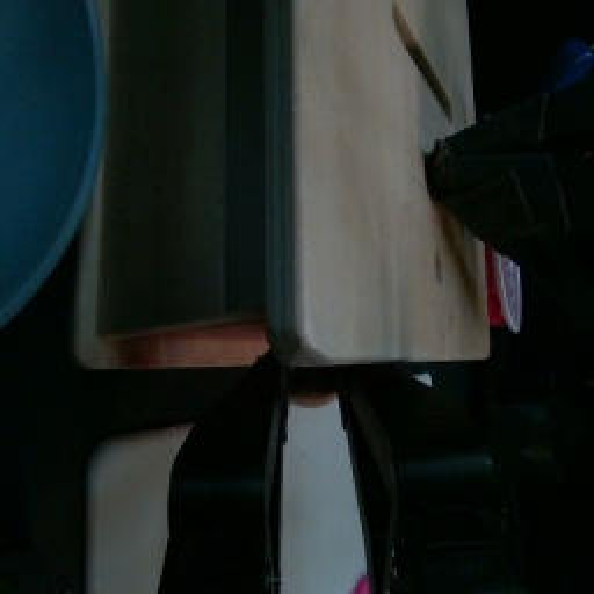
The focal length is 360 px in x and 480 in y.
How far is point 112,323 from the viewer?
10.7 cm

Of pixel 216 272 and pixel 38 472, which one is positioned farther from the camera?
pixel 38 472

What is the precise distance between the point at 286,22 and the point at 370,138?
0.087 feet

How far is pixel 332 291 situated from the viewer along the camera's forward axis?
0.062 metres

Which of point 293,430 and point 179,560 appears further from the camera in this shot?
point 293,430

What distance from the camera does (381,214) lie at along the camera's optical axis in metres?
0.080

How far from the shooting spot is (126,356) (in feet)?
0.412

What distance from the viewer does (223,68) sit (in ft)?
0.260

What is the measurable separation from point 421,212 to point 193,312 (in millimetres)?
64

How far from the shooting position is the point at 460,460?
0.072 metres

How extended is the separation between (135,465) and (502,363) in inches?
24.69

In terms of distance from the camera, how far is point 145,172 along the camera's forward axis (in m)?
0.097

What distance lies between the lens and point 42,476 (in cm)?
11.1

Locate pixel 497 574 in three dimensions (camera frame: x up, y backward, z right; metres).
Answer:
(-0.036, -0.064, 0.035)

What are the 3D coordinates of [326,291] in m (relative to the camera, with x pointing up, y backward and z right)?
(0.001, -0.061, 0.004)

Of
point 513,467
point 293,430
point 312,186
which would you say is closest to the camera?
point 312,186

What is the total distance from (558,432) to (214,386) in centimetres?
56.9

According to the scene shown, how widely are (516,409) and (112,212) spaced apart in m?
0.596

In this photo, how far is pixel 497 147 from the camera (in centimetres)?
10.9

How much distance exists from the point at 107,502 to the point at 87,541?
0.010m

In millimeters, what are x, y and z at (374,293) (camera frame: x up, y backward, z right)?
(1, -75, 15)

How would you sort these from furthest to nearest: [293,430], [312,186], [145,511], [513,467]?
1. [513,467]
2. [293,430]
3. [145,511]
4. [312,186]

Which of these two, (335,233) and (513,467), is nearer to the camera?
(335,233)
